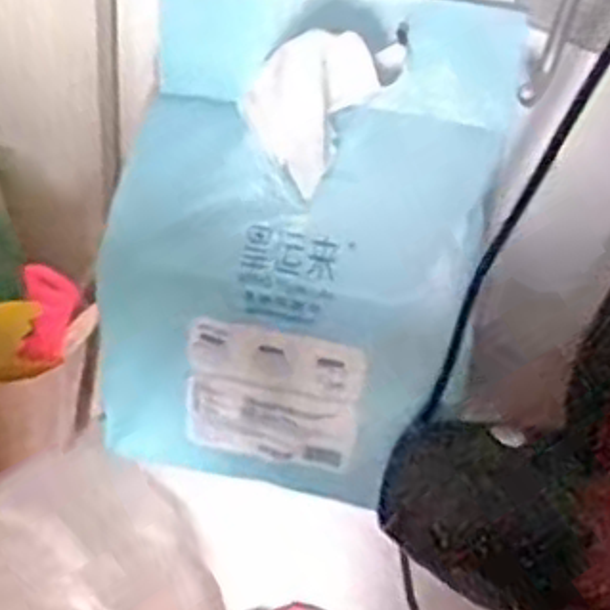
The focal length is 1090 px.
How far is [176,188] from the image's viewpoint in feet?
1.692

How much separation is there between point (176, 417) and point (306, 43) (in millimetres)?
217

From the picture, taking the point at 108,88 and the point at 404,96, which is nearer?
the point at 404,96

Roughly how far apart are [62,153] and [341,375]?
231 millimetres

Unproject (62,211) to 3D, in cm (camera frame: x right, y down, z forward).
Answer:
(-15.0, -5.8, 67.3)

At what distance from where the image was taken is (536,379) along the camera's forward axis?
0.533 m

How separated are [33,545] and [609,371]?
0.960ft

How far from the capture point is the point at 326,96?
0.481 meters

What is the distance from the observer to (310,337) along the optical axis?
526 mm

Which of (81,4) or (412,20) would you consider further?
(81,4)

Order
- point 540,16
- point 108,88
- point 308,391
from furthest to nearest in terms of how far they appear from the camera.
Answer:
point 108,88 → point 308,391 → point 540,16

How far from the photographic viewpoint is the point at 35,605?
1.070ft

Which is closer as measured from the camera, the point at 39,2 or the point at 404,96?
the point at 404,96

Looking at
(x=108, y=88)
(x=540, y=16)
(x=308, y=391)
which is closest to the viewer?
(x=540, y=16)

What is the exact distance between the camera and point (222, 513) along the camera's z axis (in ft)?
2.977

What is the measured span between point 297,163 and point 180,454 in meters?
0.182

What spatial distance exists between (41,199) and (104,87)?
10.5 cm

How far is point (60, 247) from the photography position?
0.691 m

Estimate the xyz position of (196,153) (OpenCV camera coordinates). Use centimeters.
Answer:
(-5.1, -7.1, 51.0)

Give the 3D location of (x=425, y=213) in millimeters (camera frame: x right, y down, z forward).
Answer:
(55, -42, 501)

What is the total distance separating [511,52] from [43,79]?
27.9 centimetres

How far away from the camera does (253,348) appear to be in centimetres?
54.0

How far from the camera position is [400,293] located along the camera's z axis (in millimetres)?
507
